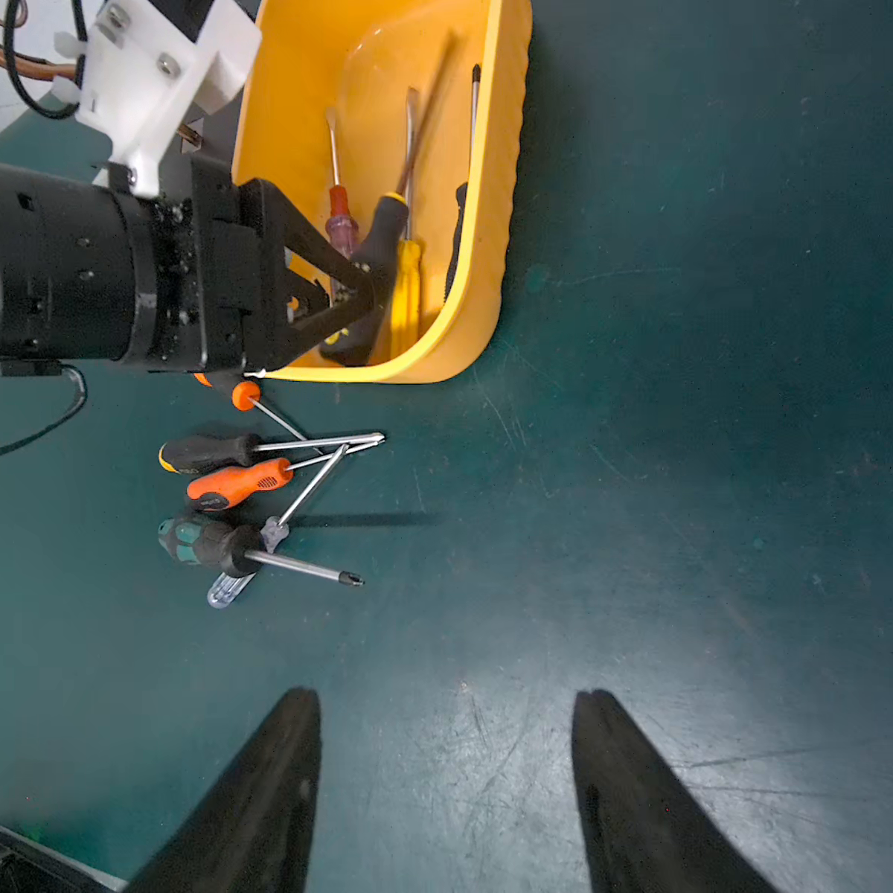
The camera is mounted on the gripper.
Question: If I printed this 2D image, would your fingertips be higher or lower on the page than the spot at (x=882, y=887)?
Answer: Higher

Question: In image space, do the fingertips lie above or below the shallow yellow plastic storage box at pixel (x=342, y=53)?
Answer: Below

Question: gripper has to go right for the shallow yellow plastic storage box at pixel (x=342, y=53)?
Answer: No

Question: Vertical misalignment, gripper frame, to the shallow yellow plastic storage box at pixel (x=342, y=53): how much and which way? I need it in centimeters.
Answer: up 15.4

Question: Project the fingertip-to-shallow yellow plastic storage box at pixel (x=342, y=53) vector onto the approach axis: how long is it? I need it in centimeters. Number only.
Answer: 34.8

